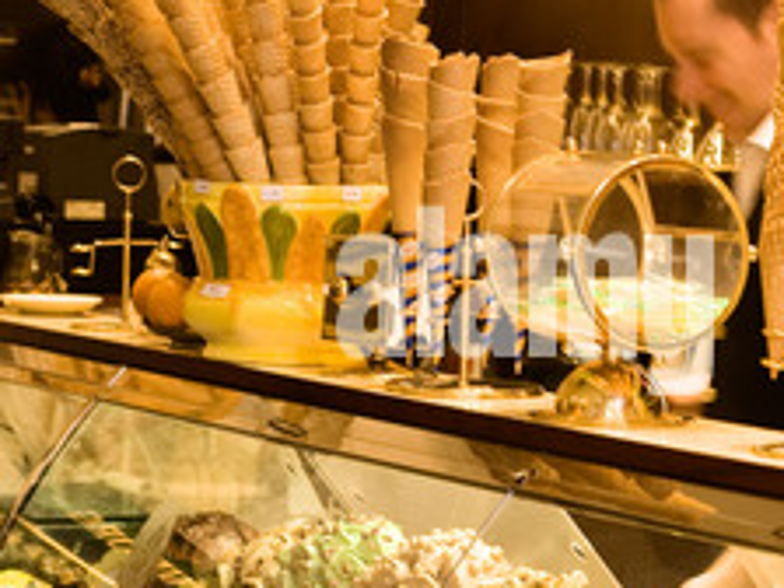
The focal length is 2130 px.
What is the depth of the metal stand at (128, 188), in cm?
277.1
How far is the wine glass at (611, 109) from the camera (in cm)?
417.2
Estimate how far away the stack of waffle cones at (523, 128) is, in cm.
216.0
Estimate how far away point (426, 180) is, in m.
2.139
